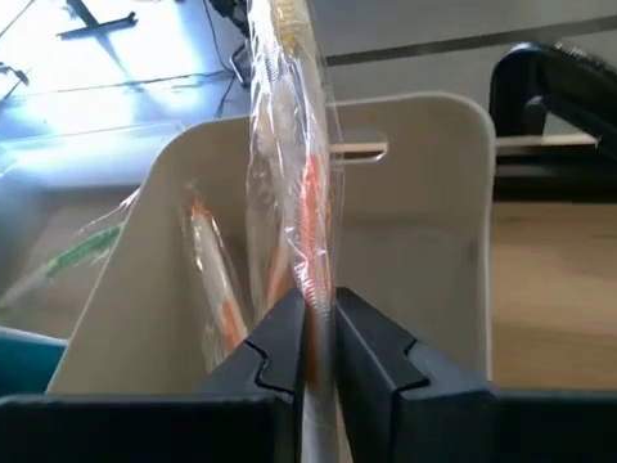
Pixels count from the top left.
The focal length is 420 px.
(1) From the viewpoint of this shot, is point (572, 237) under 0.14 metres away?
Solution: no
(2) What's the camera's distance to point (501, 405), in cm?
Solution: The camera is 3.7 centimetres from point (501, 405).
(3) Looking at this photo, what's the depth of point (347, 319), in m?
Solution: 0.085 metres, roughly.
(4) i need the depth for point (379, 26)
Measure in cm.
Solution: Somewhere near 178.2 centimetres.
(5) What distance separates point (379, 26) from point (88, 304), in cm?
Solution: Somewhere around 190.5 centimetres.
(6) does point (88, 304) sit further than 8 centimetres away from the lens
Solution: yes
